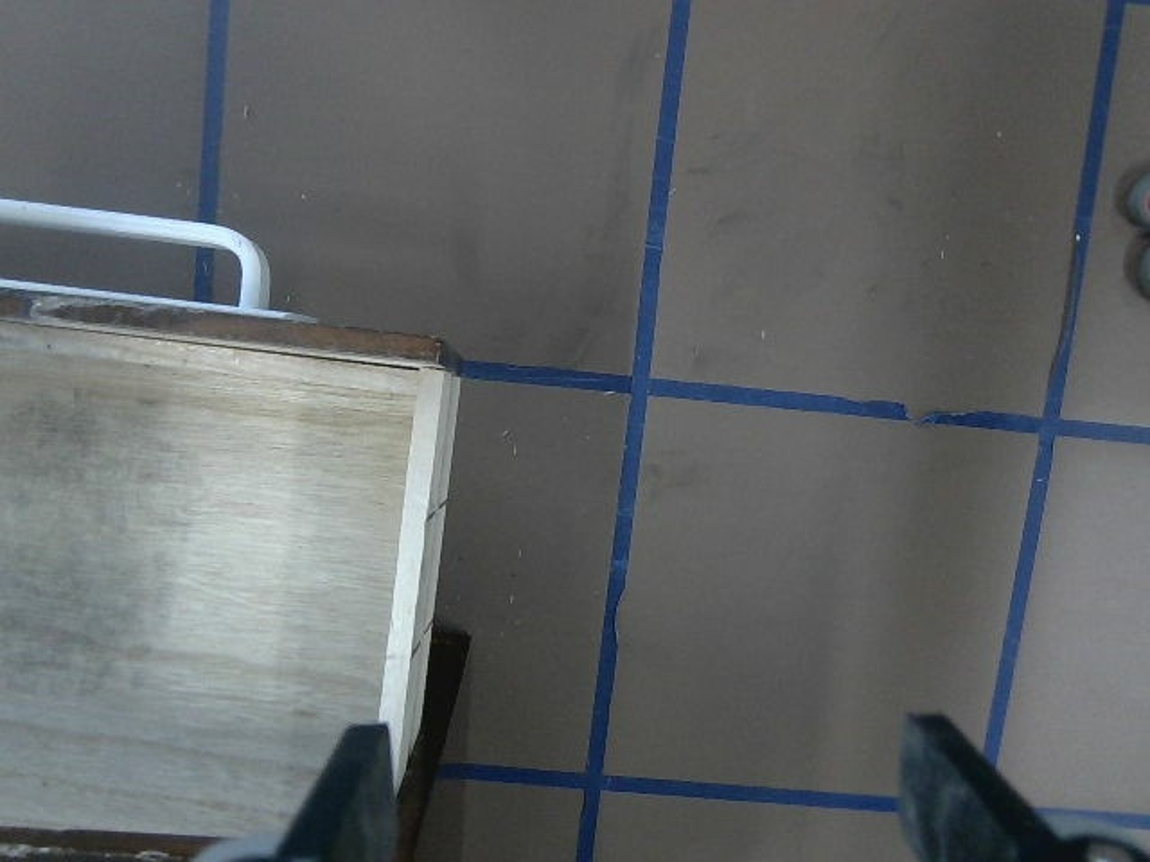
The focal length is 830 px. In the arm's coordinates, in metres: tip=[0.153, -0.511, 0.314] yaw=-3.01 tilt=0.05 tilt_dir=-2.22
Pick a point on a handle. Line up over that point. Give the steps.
Handle: pixel (26, 214)
Spot straight below the gripper: (584, 498)
Error right in the image ≈ -0.211 m
Error up in the image ≈ 0.136 m
Image right, in the arm's axes = (cos(yaw), sin(yaw)) = (cos(-3.01), sin(-3.01)) = (-0.991, -0.131)
Image up, in the arm's axes = (-sin(yaw), cos(yaw)) = (0.131, -0.991)
Move = error right · image right + error up · image up = -0.211 · (-0.991, -0.131) + 0.136 · (0.131, -0.991) = (0.227, -0.107) m
Target = tip + move = (0.153, -0.511) + (0.227, -0.107) = (0.380, -0.618) m
Length of the move = √(0.227² + (-0.107)²) = 0.251 m
Lined up before moving (within 0.02 m)? 0.251 ≥ 0.02, so no
